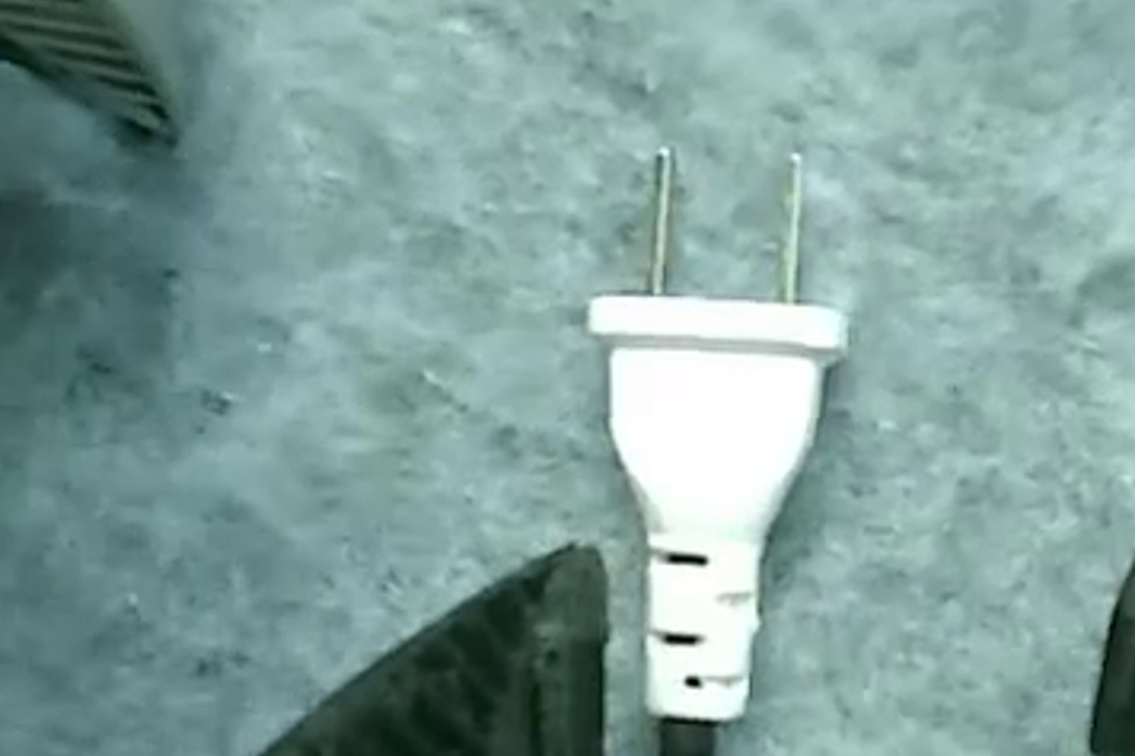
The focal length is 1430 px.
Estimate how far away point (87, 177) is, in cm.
15.1
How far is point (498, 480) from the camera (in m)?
0.145
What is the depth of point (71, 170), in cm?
15.1
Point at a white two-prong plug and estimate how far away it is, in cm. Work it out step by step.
Location: (715, 381)
Opposite edges: (615, 448), (817, 418)
Span in pixels = √((817 − 615)² + (448 − 418)²) = 204 px
Physical span ≈ 1.9 cm
Depth = focal length × physical span ÷ span in pixels = 1430 × 1.9 ÷ 204 = 13.3 cm
